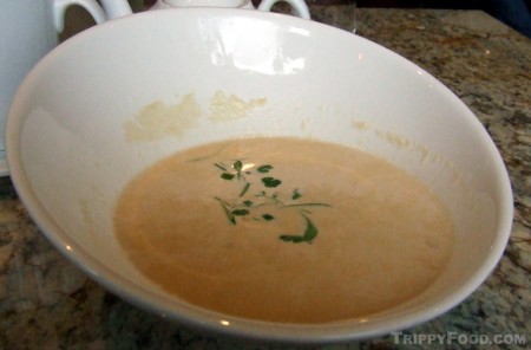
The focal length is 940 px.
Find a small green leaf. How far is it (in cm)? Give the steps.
Location: (302, 238)
Edges: (283, 240), (316, 227)
Size in the image = √((316 - 283)² + (240 - 227)²) = 35 px
Actual size ≈ 1.5 cm
Depth = focal length × actual size / size in the image = 940 × 1.5 / 35 = 40.3 cm
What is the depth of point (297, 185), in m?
0.426
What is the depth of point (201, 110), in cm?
45.7
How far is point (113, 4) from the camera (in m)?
0.445
